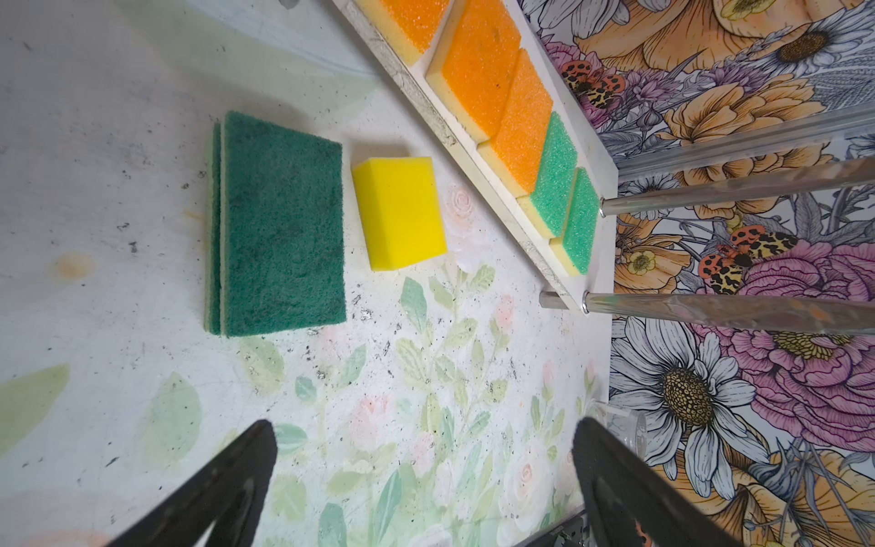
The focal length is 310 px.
### Measured horizontally, which side edge of the photo is a longer distance from the dark green sponges: right or left?
right

### Should the operator aim the camera further right or left to frame the dark green sponges in the middle?
left

